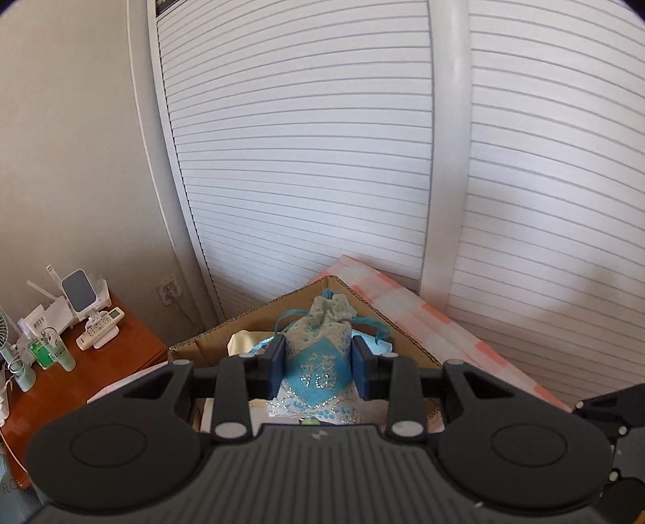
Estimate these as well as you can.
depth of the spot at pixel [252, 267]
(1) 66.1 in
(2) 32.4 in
2
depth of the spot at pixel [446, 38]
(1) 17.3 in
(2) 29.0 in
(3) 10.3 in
3
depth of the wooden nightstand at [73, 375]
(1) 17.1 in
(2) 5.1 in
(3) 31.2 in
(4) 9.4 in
1
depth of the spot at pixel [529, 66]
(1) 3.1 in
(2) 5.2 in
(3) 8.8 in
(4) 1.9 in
3
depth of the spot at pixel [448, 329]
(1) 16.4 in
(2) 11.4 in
1
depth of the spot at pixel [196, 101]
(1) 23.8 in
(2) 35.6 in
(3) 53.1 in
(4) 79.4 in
1
